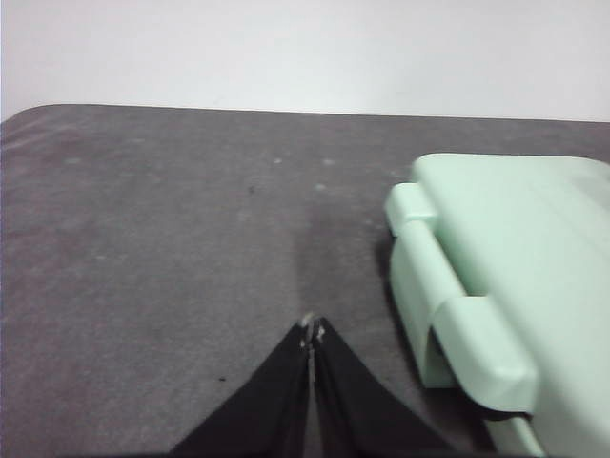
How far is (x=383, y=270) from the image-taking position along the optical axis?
353mm

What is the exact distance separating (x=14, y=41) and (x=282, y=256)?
0.53m

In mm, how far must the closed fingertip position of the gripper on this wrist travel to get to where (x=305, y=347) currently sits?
22

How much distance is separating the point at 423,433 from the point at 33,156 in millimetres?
546

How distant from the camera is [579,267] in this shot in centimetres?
22.2

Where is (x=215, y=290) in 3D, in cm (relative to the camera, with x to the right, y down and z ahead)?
(-7.1, 4.5, 31.9)

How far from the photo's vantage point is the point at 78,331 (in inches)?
10.98

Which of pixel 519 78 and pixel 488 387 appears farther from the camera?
pixel 519 78

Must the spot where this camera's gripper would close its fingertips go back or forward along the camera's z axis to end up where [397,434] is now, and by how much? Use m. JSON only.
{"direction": "back", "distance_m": 0.054}

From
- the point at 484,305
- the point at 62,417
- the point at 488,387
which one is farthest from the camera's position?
the point at 62,417

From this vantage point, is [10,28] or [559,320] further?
[10,28]

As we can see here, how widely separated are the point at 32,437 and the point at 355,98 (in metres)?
0.60

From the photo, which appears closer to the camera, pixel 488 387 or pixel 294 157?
pixel 488 387

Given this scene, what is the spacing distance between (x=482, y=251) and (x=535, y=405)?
0.09 m

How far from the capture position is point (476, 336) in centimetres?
19.0

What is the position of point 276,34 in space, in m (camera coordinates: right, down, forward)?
(-0.051, -0.280, 0.627)

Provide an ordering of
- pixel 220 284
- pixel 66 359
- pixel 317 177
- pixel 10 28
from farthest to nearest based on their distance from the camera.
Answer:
pixel 10 28
pixel 317 177
pixel 220 284
pixel 66 359

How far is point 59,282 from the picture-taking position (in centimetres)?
31.6

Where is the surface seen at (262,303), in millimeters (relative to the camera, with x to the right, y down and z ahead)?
(-36, 54, 311)

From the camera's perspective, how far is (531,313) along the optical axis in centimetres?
19.2

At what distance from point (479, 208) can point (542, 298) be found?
0.275ft

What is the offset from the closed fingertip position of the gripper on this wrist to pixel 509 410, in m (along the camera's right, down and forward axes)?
(0.079, 0.044, 0.053)

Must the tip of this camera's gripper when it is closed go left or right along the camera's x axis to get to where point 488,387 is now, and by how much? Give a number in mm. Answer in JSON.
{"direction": "right", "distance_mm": 71}

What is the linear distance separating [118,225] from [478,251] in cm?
30.1

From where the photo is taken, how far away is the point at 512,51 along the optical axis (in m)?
0.68

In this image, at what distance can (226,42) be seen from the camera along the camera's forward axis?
0.63 m

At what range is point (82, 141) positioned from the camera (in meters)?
0.54
